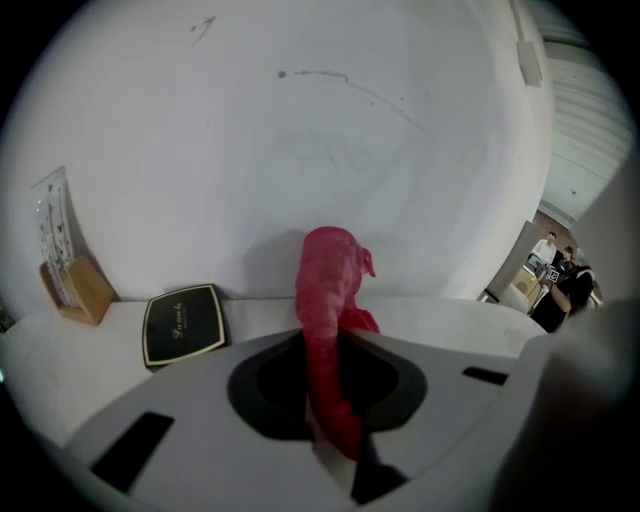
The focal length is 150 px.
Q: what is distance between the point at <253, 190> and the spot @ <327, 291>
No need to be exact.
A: The distance is about 81 millimetres.
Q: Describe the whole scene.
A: A gripper is at a soft, fuzzy red item in front of a white wall with some dark marks on it. On the white surface to the left are a black box with a gold border and a brown holder with something clear and patterned standing in it. People can be seen in the background on the right.
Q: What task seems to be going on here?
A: The gripper seems to be picking up or moving a soft red item at the table.
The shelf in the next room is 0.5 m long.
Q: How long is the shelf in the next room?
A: 0.5 m
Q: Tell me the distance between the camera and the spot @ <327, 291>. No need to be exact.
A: The depth is 99 millimetres.
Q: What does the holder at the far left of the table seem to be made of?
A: It seems to be made of light brown wood.
